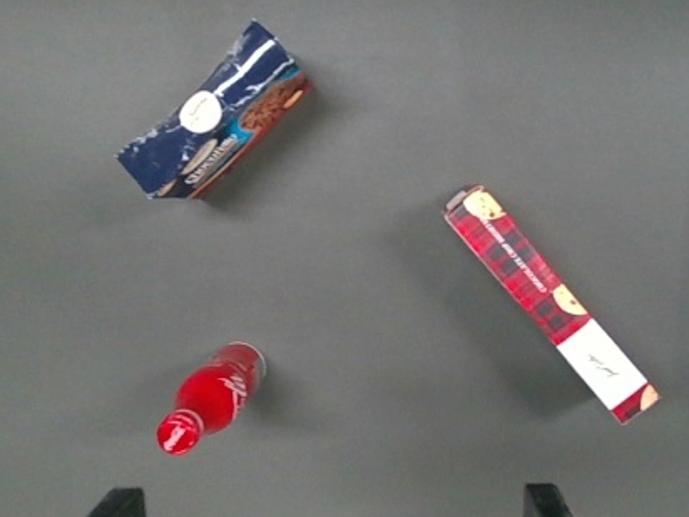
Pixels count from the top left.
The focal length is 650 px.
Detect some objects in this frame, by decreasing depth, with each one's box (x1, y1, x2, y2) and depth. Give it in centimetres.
- red plaid cookie box: [445, 186, 659, 423], 52.1 cm
- red bottle: [157, 343, 266, 455], 50.4 cm

